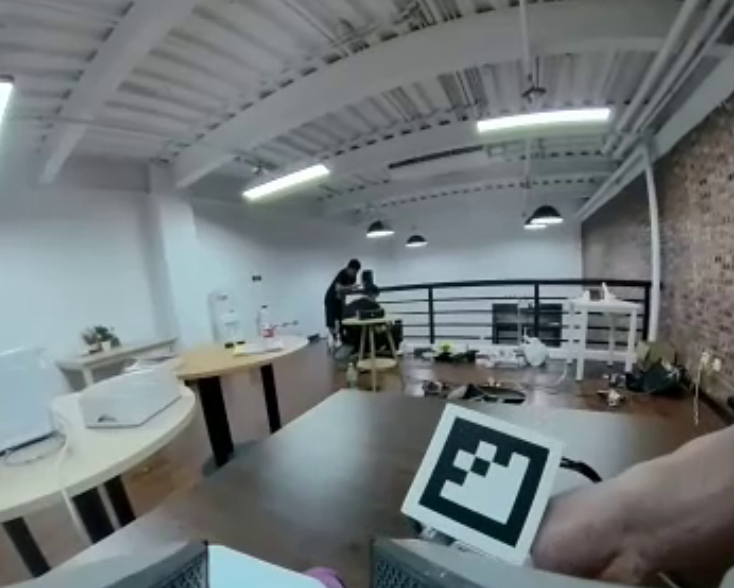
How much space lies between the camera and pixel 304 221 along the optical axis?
18.357 feet

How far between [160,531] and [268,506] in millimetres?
144

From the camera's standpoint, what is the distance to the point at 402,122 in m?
3.94

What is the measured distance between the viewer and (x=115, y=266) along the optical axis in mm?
2956

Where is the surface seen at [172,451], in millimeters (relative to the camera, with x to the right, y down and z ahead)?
(-1368, 1073, 1819)

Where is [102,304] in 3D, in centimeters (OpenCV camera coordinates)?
(-275.3, -5.1, 276.1)

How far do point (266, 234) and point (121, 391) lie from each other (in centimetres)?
473.5

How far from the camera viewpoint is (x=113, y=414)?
603mm

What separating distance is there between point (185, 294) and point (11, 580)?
3372 mm

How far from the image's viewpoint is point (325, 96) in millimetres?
2685

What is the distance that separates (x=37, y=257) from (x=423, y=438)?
3.64 m

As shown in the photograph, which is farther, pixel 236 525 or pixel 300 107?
pixel 300 107

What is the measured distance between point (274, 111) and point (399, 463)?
322.8 centimetres

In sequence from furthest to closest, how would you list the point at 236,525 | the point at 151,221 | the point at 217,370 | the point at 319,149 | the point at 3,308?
the point at 319,149 > the point at 151,221 > the point at 3,308 > the point at 217,370 > the point at 236,525

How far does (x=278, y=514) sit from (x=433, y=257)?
5.71 metres

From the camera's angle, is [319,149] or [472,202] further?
[472,202]

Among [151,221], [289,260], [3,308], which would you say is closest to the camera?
[3,308]

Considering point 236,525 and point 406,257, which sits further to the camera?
point 406,257

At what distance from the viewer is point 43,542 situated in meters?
0.75

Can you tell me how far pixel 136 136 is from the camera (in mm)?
2807

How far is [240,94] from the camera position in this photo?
2745 mm

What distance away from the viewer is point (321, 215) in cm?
580.9

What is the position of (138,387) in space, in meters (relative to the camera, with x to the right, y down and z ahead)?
(-0.582, 0.215, 0.670)
